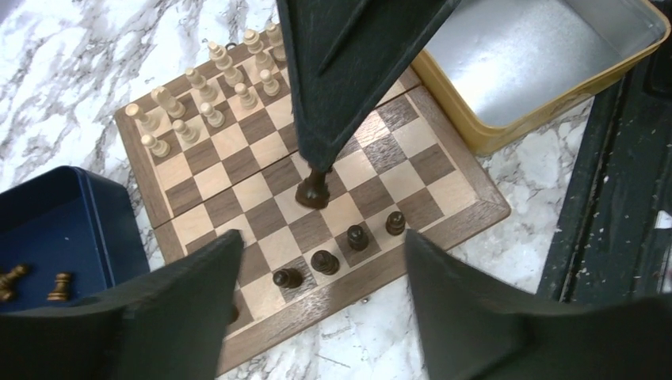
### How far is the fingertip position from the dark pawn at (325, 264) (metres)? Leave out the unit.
0.123

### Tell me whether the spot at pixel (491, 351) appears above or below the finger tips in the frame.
below

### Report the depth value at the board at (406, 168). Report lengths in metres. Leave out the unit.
0.306

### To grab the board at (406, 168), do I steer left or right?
right

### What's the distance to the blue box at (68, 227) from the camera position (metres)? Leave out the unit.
0.356

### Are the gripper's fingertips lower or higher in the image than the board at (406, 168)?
lower

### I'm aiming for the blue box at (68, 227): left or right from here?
left

